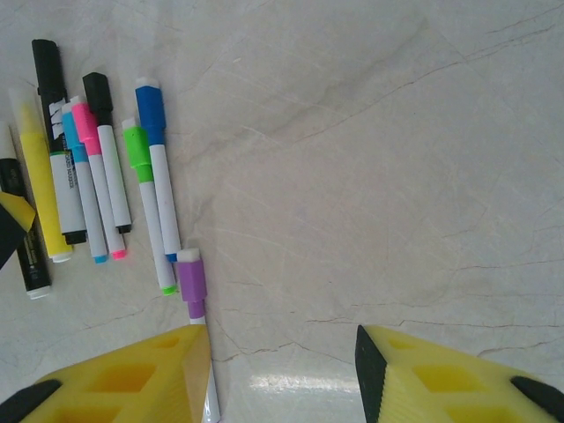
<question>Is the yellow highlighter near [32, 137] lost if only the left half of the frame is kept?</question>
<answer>no</answer>
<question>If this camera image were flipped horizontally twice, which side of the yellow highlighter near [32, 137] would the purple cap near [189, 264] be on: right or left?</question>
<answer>right</answer>
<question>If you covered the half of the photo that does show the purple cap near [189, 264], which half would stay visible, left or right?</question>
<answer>right</answer>
